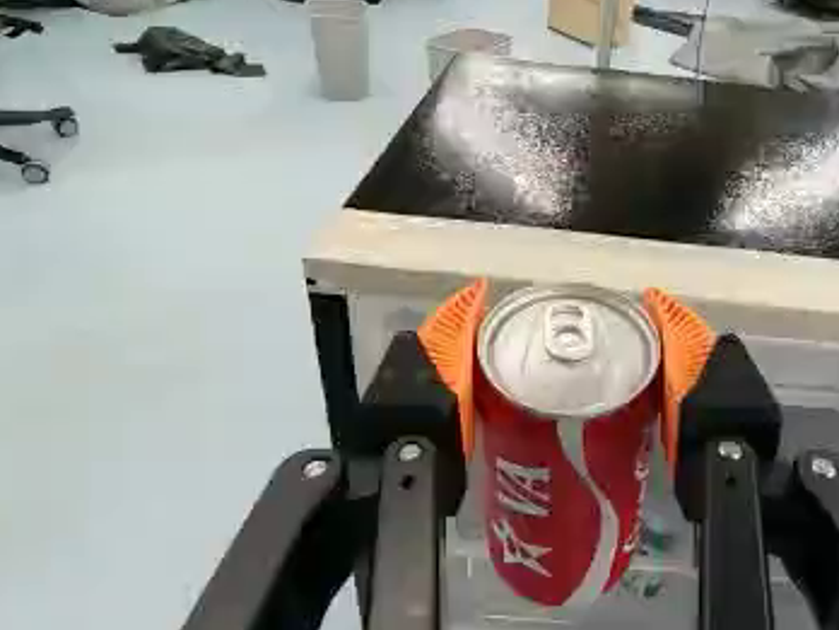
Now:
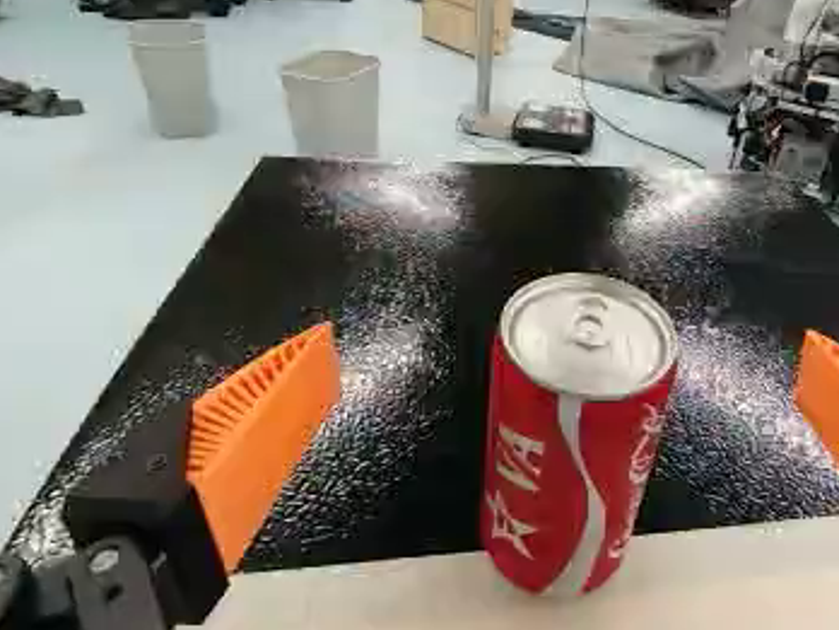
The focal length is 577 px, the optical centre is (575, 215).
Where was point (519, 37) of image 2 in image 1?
[638, 31]
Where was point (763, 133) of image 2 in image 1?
out of view
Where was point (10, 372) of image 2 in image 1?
[209, 265]
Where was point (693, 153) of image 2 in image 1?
hidden
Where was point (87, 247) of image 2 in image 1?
[267, 179]
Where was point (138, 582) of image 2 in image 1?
on the gripper
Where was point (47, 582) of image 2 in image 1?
on the gripper
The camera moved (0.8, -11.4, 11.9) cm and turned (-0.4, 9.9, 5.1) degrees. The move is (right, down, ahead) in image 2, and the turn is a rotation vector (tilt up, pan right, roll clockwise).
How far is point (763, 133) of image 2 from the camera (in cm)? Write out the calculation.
Same point in image 1: out of view, so can't triangulate
Depth by eye ≈ 234.3 cm
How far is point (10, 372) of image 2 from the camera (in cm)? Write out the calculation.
Same point in image 1: (209, 265)
Lens distortion: too large to triangulate
Depth by eye ≈ 117.5 cm
